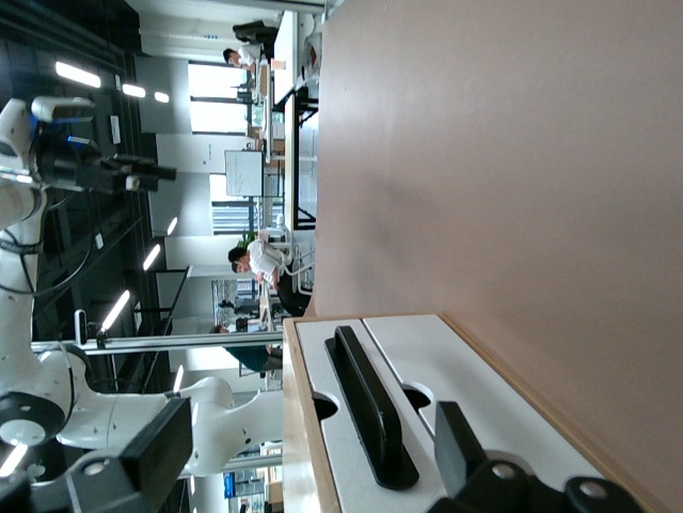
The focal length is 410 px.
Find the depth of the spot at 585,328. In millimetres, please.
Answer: 308 mm
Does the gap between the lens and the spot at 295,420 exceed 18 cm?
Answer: yep
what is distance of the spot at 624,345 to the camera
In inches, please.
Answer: 11 in
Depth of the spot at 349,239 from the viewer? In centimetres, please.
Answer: 103 cm
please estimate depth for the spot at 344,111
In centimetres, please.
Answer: 107 cm
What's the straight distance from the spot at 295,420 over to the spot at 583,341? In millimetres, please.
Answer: 244 mm
